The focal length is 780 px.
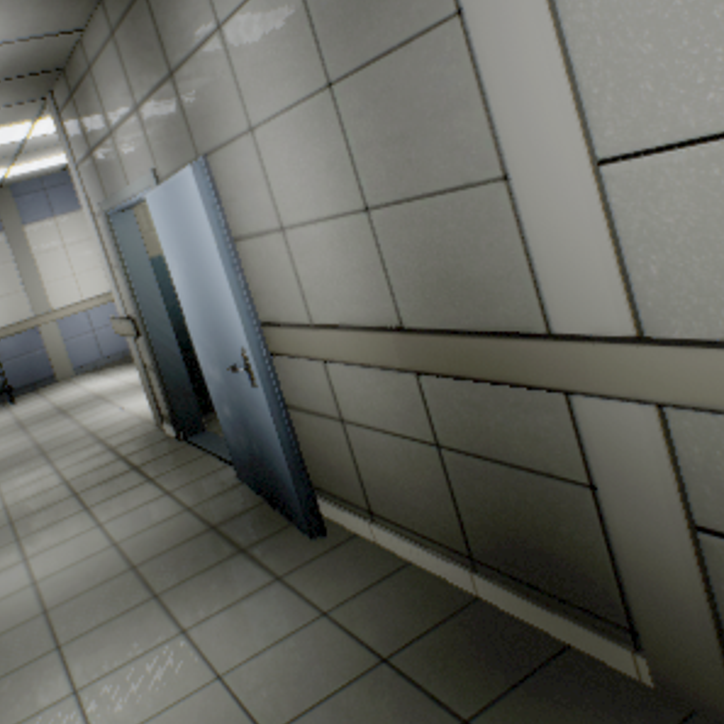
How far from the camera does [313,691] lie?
303 cm

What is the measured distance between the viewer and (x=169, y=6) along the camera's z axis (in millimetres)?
3805

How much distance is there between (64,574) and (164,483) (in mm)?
1206

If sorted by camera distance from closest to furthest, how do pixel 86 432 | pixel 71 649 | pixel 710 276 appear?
pixel 710 276
pixel 71 649
pixel 86 432

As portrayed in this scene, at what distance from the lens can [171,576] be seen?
4.34 metres

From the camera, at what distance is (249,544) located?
14.5ft

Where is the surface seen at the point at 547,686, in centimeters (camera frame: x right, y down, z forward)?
(59, 103, 270)

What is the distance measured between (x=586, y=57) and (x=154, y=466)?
534 centimetres

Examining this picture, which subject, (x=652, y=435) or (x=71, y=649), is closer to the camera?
(x=652, y=435)

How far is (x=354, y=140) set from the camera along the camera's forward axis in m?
2.82

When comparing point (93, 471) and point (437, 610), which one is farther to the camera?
point (93, 471)

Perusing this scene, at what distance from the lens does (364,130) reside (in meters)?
2.74

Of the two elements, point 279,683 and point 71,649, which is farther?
point 71,649

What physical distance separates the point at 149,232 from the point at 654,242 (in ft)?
20.0

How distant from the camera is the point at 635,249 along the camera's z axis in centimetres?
195

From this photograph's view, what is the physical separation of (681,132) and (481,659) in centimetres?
198

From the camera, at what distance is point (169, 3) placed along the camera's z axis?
149 inches

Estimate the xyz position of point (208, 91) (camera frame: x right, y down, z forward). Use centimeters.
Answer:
(-78, -138, 378)

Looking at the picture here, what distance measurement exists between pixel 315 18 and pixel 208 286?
189 centimetres

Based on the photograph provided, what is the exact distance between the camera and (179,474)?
19.8 ft

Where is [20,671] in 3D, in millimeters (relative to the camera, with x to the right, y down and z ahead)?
(-1615, 1429, 3832)

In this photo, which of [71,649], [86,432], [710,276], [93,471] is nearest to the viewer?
[710,276]

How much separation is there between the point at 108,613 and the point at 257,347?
1566 mm
